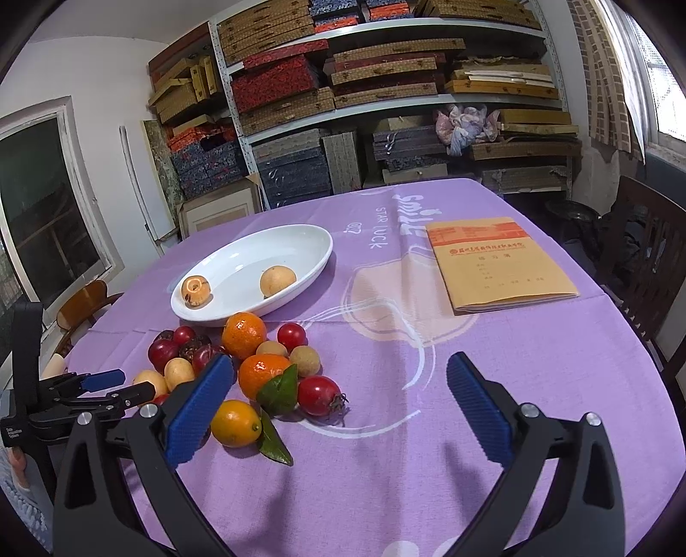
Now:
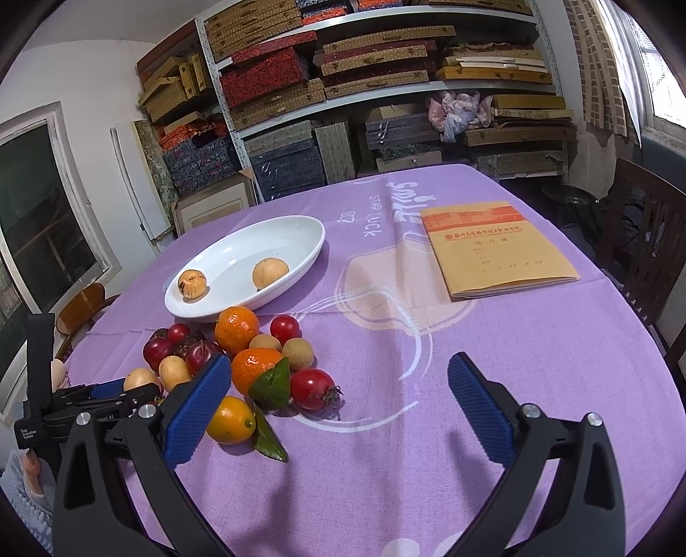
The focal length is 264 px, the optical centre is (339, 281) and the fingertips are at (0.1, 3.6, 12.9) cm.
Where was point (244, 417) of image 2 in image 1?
[250, 421]
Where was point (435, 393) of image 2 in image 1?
[437, 403]
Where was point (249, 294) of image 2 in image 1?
[257, 300]
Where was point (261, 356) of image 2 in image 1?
[269, 362]
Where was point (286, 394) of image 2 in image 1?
[292, 400]
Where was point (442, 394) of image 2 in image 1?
[444, 404]
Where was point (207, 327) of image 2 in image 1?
[213, 331]
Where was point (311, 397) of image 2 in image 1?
[317, 404]
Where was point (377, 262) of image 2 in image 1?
[383, 274]
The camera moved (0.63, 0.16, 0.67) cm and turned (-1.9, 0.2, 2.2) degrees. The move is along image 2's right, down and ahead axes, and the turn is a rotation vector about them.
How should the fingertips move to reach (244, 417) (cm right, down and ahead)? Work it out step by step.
Match in image 1: (250, 421)
Lens distortion: too large to triangulate
Estimated depth ≈ 15.5 cm
Right of the camera ≈ -6.5 cm
Down from the camera ≈ 9.3 cm
Offset = (right, down, depth) - fingertips = (-6.5, 9.3, 15.5) - (0.1, 3.6, 12.9) = (-6.6, 5.7, 2.6) cm
Is that point where the fingertips would close? no
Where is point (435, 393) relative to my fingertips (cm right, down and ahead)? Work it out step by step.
Match in image 1: (437, 403)
Lens distortion: too large to triangulate
Estimated depth ≈ 16.3 cm
Right of the camera ≈ 6.7 cm
Down from the camera ≈ 7.8 cm
Offset = (right, down, depth) - fingertips = (6.7, 7.8, 16.3) - (0.1, 3.6, 12.9) = (6.6, 4.2, 3.4) cm
Is that point where the fingertips would close? no
